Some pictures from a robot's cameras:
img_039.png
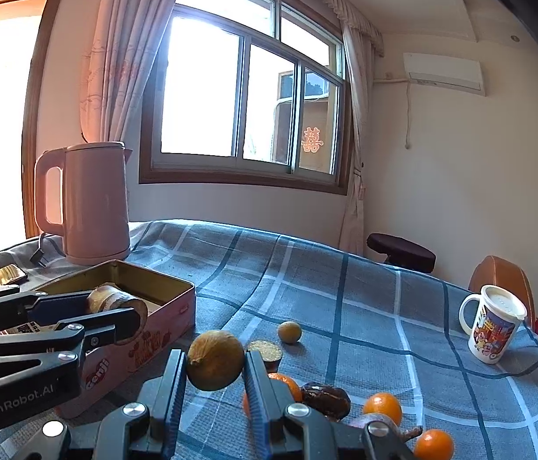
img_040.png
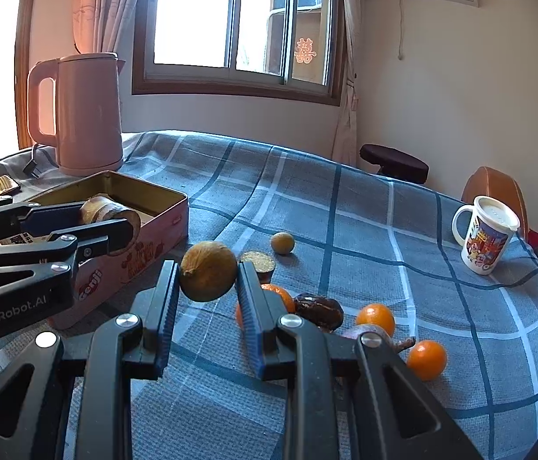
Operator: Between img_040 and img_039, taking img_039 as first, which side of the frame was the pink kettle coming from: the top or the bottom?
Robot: The bottom
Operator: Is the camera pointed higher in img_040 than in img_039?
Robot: No
